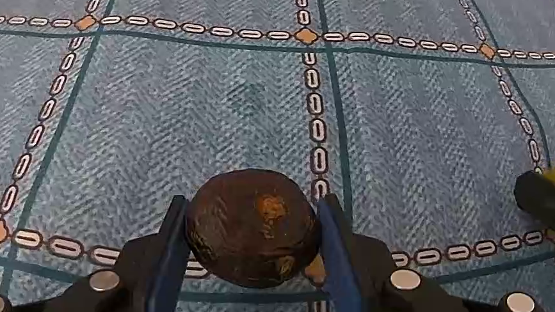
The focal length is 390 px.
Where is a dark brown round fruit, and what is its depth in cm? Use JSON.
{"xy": [253, 226], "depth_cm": 10.3}
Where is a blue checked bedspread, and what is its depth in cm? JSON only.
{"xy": [89, 50], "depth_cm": 19.5}
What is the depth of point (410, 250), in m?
0.143
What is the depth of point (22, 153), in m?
0.151
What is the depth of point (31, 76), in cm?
18.0
